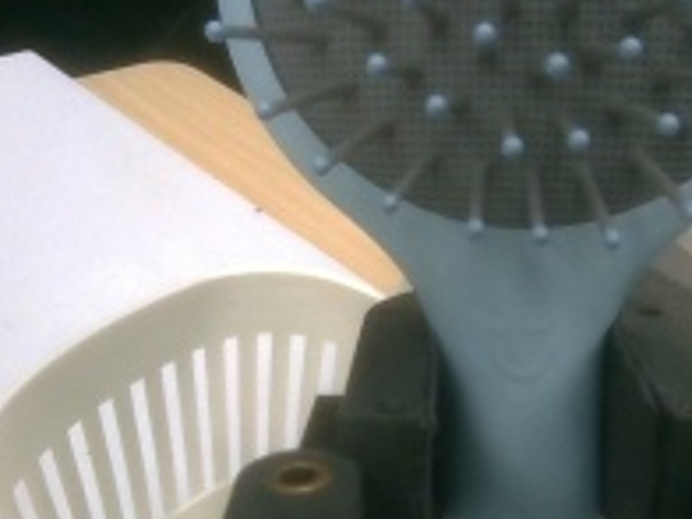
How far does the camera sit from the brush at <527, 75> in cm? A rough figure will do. 8 centimetres.
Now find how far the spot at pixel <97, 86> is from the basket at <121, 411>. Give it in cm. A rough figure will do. 37 centimetres.
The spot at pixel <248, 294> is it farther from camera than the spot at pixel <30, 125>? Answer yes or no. No.
